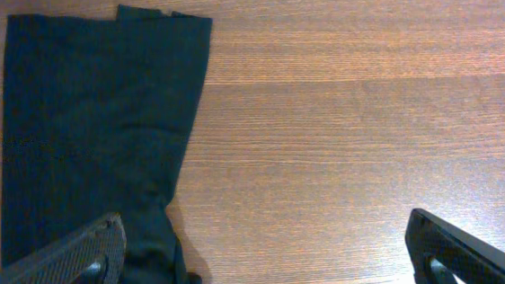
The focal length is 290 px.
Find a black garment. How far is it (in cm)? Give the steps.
Location: (88, 122)
Opposite edges: (3, 139), (185, 147)
Apparent span = √((185 - 3)² + (147 - 139)²) = 182 px
Real span ≈ 23.1 cm
Depth = focal length × real span / apparent span = 290 × 23.1 / 182 = 36.8 cm
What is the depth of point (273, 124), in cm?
36.8
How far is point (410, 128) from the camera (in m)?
0.366
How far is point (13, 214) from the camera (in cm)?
35.1
